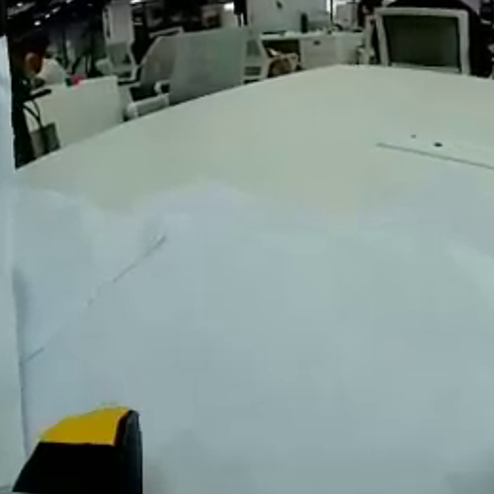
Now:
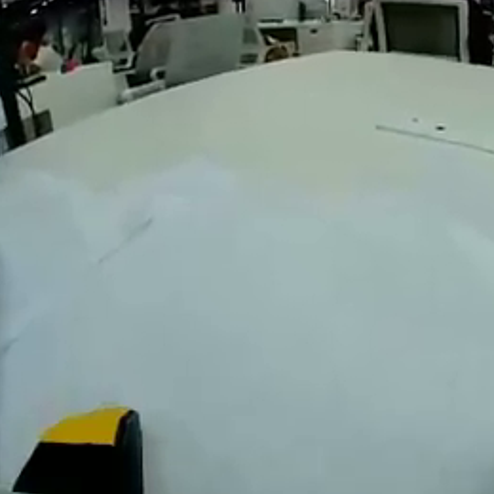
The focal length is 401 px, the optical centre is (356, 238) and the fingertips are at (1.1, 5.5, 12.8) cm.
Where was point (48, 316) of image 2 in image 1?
[67, 329]
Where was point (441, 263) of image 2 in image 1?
[440, 275]
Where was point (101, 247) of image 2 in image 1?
[116, 264]
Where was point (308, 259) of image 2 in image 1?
[315, 272]
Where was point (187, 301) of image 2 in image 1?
[201, 312]
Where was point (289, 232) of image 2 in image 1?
[297, 247]
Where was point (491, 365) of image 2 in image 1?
[487, 375]
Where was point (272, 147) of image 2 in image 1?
[279, 165]
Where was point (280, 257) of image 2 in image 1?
[288, 271]
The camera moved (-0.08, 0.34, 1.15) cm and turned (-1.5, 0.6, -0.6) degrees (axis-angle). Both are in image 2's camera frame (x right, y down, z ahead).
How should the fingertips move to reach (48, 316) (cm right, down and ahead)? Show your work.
Same point in image 1: (67, 329)
Lens distortion: too large to triangulate
Depth by eye ≈ 15.0 cm
Right of the camera ≈ -15.0 cm
Down from the camera ≈ 3.8 cm
Offset = (right, down, depth) - fingertips = (-15.0, 3.8, 15.0) - (1.1, 5.5, 12.8) = (-16.1, -1.7, 2.2) cm
Would the fingertips close on that exact spot? no
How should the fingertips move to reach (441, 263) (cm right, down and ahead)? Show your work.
Same point in image 1: (440, 275)
Lens distortion: small
Corrected for the turn = (440, 275) rotated by (1.5, -0.6, 0.6) degrees = (435, 265)
Shift in x = 435 - 441 = -6 px, too small to triangulate
Depth by eye ≈ 19.1 cm
Right of the camera = (x - centre x) · depth / focal length = (441 - 356) · 19.1 / 401 = 4.0 cm
Down from the camera = (y - centre y) · depth / focal length = (263 - 238) · 19.1 / 401 = 1.2 cm
Offset = (right, down, depth) - fingertips = (4.0, 1.2, 19.1) - (1.1, 5.5, 12.8) = (2.9, -4.3, 6.3) cm
Would the fingertips close on that exact spot? no
